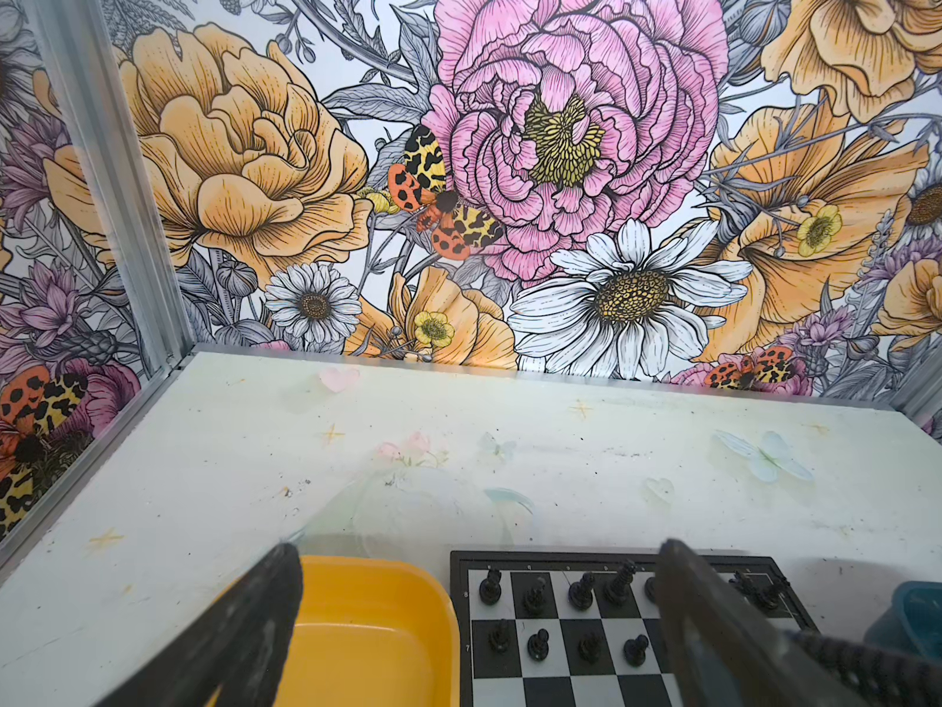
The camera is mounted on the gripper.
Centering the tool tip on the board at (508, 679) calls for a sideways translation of 2.2 centimetres right.
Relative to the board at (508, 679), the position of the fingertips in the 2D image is higher.
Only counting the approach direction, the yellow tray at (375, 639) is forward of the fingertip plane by 11.0 centimetres.
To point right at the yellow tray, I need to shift 7.6 centimetres left and 23.0 centimetres down.
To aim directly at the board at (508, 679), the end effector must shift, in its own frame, down.
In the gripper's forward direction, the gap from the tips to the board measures 8.9 centimetres.
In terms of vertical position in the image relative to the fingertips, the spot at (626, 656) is further down.
